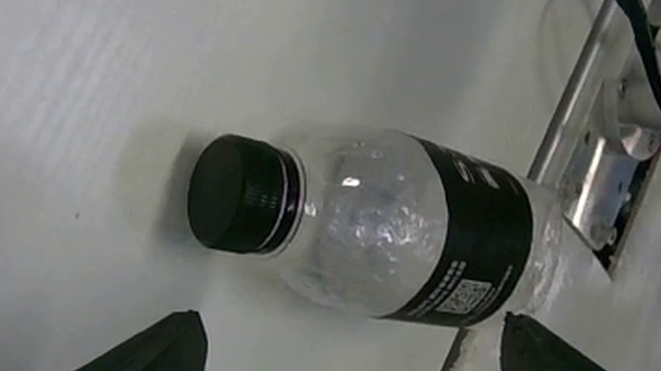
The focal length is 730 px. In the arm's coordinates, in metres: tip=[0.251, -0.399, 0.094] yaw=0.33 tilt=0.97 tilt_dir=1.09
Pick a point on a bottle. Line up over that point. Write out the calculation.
Bottle: at (372, 229)
Going straight down, the gripper lands at: (139, 253)
Error right in the picture: about 0.056 m
Error up in the picture: about 0.002 m
Picture right, in the arm's axes = (cos(yaw), sin(yaw)) = (cos(0.33), sin(0.33)) = (0.946, 0.324)
Picture up, in the arm's axes = (-sin(yaw), cos(yaw)) = (-0.324, 0.946)
Move = error right * picture right + error up * picture up = 0.056 * (0.946, 0.324) + 0.002 * (-0.324, 0.946) = (0.052, 0.020) m
Target = tip + move = (0.251, -0.399) + (0.052, 0.020) = (0.303, -0.379) m
Distance to move = sqrt(0.052^2 + 0.020^2) = 0.056 m
Lined up to begin with (within 0.02 m)? 0.056 >= 0.02, so no
